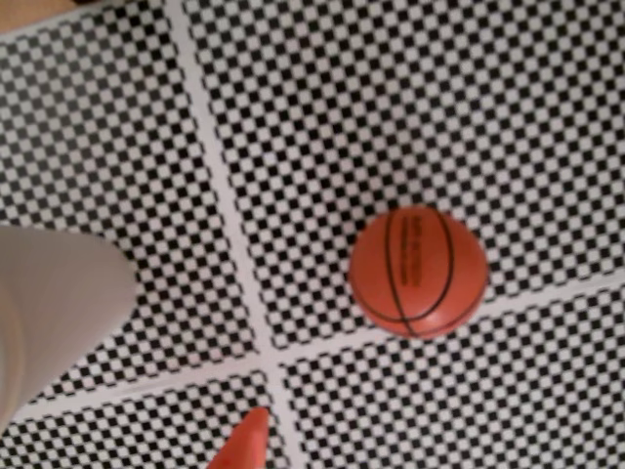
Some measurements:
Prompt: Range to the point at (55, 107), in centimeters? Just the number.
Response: 17.0

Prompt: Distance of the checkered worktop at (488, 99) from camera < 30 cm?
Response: yes

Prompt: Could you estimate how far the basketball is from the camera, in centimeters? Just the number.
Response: 13.9

